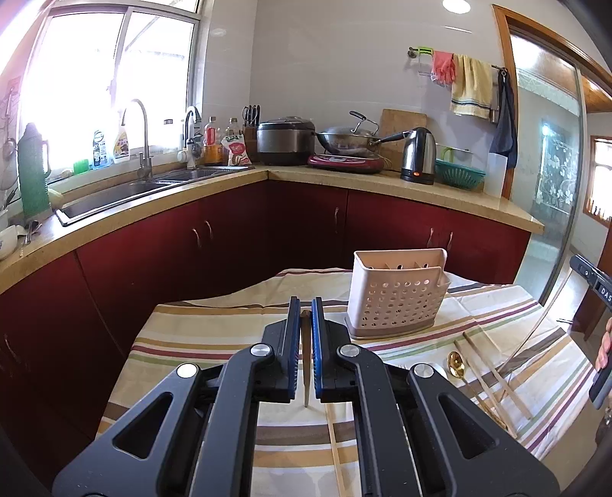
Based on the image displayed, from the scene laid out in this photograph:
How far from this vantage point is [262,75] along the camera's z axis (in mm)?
1332

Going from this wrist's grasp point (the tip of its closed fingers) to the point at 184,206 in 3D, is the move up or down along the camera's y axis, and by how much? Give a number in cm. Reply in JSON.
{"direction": "up", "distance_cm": 15.0}

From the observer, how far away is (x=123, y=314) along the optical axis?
463 millimetres

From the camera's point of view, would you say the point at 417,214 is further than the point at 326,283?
Yes

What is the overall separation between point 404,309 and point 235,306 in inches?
13.04

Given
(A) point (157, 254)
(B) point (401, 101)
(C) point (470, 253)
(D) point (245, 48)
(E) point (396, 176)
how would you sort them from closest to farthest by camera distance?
1. (A) point (157, 254)
2. (C) point (470, 253)
3. (E) point (396, 176)
4. (B) point (401, 101)
5. (D) point (245, 48)

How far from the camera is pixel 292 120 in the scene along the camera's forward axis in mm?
1006

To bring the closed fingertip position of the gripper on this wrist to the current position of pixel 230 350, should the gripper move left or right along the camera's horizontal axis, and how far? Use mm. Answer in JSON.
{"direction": "left", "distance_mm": 123}

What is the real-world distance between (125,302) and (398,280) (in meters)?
0.63

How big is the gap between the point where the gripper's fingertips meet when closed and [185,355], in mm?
312

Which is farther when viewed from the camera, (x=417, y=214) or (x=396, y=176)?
(x=396, y=176)

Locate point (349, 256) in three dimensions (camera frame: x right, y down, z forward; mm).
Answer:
(169, 39, 925)

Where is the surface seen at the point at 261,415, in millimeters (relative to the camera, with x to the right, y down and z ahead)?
(-59, 221, 247)

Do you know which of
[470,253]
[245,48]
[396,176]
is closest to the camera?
[470,253]

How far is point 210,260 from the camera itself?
749 mm

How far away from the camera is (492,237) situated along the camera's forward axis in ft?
2.10

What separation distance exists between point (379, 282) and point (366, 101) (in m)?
1.23

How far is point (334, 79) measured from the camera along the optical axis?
116.0 centimetres

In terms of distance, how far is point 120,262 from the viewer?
0.44 meters

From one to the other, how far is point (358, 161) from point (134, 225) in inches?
32.40

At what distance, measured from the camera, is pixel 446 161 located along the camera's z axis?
909 millimetres

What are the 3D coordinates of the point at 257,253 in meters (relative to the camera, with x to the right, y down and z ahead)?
(-0.211, 0.030, 1.008)

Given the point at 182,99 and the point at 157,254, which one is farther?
the point at 182,99

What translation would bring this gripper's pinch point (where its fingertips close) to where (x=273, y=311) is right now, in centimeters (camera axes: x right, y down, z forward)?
(-6.4, 9.1, 31.1)

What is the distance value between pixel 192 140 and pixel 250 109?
0.36m

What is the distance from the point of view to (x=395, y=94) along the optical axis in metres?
1.05

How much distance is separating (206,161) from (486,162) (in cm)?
152.2
